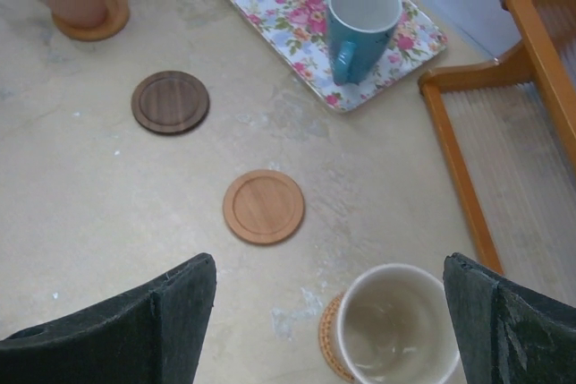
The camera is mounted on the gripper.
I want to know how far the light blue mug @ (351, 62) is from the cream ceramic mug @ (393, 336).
292 mm
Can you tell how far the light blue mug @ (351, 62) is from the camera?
419 mm
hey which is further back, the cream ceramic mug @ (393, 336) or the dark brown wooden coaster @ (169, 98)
The dark brown wooden coaster
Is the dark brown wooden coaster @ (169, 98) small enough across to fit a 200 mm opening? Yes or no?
Yes
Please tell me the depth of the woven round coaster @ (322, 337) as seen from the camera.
400 mm
